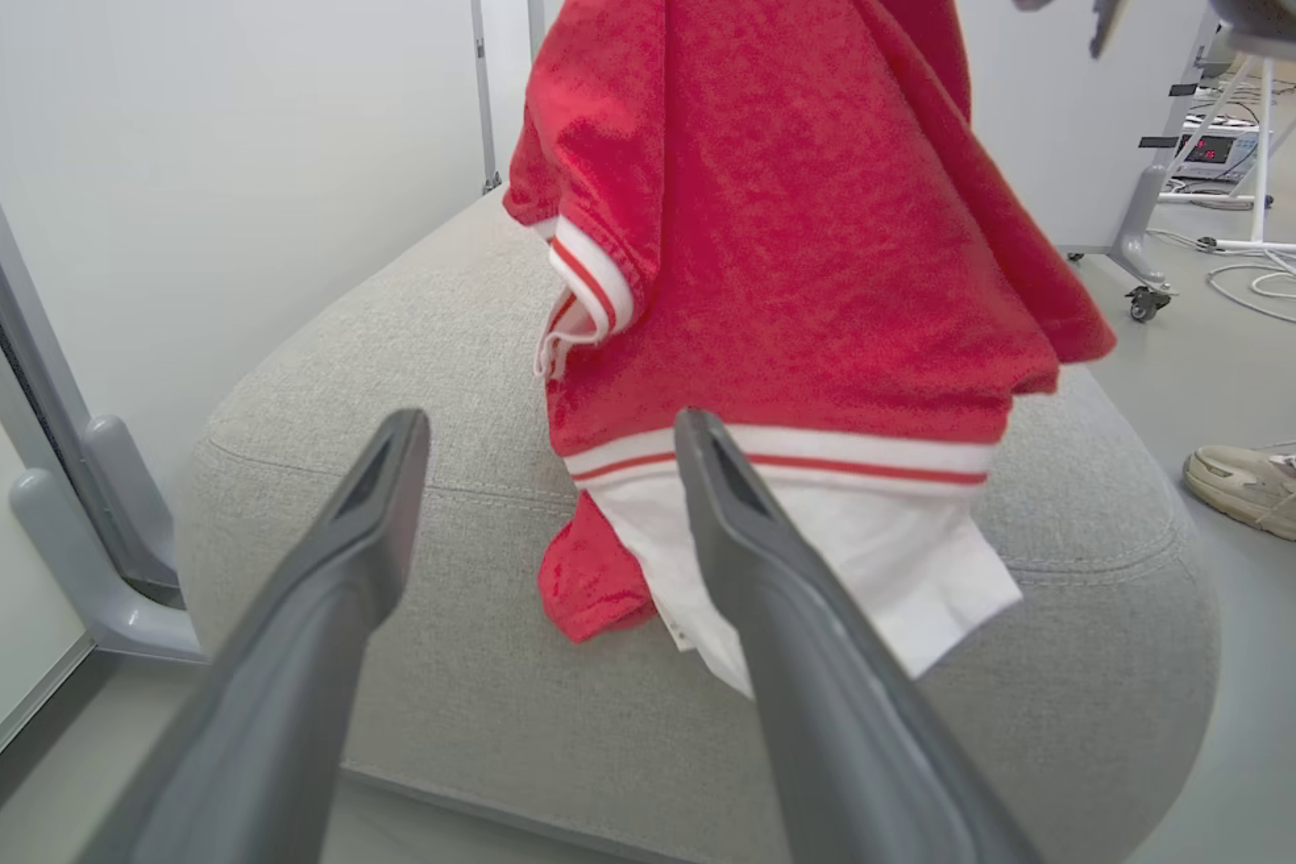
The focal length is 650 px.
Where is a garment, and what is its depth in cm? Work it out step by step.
Pixel: (825, 293)
Endpoints: (549, 320), (1068, 271)
Apparent size = √((1068 − 549)² + (320 − 271)²) = 521 px
True size ≈ 15.6 cm
Depth = focal length × true size ÷ apparent size = 650 × 15.6 ÷ 521 = 19.5 cm
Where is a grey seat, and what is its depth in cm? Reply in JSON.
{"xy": [585, 740], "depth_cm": 32.5}
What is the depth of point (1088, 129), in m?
1.136
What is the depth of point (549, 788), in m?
0.355
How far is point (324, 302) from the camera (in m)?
0.893
